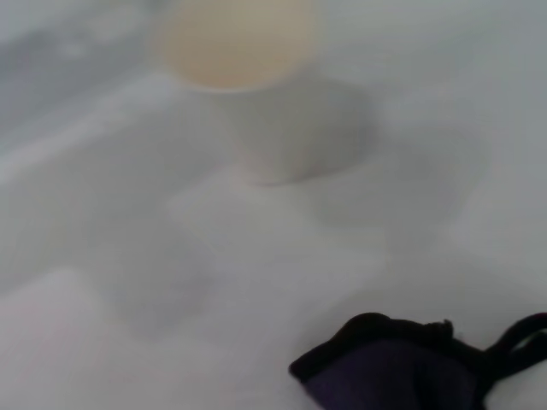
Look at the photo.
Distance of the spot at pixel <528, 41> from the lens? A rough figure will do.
~29 cm
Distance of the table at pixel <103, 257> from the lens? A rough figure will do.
~25 cm
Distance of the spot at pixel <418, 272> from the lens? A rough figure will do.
~23 cm
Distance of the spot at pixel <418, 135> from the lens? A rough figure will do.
~26 cm
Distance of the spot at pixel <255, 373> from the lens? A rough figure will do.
~21 cm
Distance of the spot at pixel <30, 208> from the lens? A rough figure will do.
~26 cm
